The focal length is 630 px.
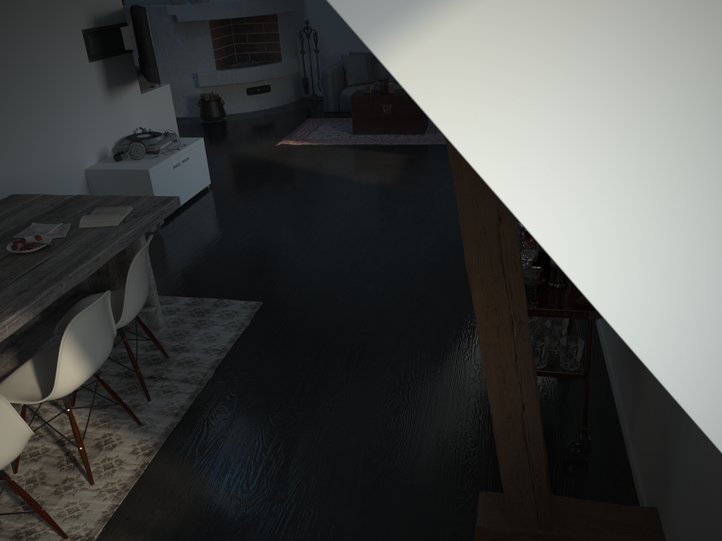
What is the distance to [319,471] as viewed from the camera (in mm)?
2670

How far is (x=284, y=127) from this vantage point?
8.65 metres

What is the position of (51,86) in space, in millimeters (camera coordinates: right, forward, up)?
(-2432, 4919, 1451)

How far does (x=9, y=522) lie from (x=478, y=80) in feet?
8.67

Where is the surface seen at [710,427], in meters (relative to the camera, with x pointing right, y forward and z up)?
(0.51, 0.91, -0.23)

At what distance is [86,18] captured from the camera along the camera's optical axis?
17.4 ft

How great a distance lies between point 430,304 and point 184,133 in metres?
5.92

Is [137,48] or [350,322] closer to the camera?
[350,322]

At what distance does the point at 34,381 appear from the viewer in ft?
8.82

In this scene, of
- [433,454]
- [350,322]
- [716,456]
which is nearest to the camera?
[716,456]

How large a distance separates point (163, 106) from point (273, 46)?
377 cm

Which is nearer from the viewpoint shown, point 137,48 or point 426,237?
point 426,237

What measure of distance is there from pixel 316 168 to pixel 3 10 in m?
3.20

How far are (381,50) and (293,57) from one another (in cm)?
998

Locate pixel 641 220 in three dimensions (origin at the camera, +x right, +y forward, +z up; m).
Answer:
(0.36, 0.80, 0.06)

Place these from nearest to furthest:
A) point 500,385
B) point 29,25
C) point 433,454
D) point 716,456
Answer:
point 716,456
point 500,385
point 433,454
point 29,25

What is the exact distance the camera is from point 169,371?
3.40m

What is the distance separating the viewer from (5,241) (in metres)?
3.15

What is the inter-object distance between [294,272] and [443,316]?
3.96 ft

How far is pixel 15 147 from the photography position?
4580 millimetres

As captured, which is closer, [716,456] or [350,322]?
[716,456]

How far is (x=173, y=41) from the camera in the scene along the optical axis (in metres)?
9.25

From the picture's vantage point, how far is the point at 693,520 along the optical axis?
1818mm
